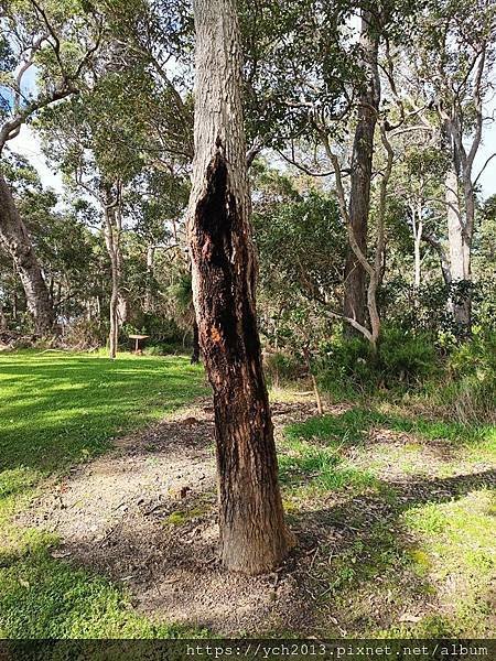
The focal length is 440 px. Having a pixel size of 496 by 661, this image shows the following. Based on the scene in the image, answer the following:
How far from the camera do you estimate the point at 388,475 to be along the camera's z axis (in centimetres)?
308

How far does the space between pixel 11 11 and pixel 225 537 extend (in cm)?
1501

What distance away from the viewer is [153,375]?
7.36 m

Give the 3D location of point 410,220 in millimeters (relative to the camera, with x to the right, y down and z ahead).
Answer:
(6092, -4110, 16375)

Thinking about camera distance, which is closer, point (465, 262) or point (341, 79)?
point (341, 79)

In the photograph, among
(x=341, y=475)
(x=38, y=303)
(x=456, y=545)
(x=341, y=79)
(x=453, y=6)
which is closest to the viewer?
(x=456, y=545)

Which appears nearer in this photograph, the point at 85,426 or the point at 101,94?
the point at 85,426

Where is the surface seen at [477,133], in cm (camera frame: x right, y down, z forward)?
(505, -432, 959)

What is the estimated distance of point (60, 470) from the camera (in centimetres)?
324

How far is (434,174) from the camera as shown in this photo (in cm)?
1200

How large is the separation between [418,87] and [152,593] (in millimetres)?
10858

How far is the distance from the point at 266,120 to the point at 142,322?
427 inches

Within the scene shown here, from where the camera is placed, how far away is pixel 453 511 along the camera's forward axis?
254 centimetres

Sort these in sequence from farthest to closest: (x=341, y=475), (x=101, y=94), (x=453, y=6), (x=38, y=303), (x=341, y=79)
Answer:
(x=38, y=303), (x=101, y=94), (x=453, y=6), (x=341, y=79), (x=341, y=475)

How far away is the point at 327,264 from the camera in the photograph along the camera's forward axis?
7.81 metres

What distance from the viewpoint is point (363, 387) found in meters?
5.26

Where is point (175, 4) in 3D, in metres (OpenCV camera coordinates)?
(-1.08, -4.89, 6.55)

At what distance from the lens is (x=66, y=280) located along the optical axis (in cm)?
1905

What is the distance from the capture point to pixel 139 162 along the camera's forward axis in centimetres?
895

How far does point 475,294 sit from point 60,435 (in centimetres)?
655

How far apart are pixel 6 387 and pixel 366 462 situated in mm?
5122

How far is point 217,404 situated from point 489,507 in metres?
1.83

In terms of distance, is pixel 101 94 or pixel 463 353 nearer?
pixel 463 353
